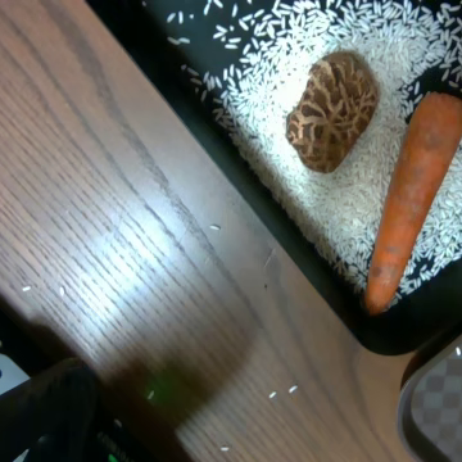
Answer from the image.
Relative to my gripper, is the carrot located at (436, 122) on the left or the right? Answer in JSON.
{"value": "right"}
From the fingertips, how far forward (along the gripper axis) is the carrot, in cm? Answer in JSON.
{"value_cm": 15.3}
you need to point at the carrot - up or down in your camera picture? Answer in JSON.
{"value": "up"}
